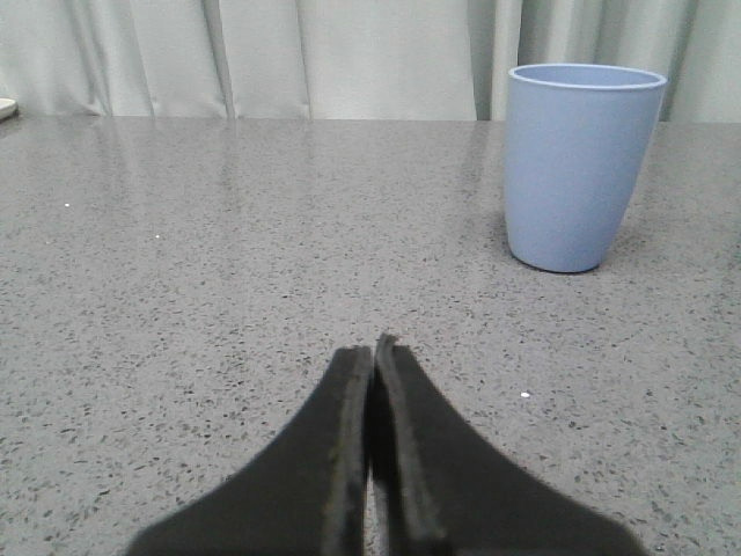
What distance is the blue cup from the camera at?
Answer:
287 millimetres.
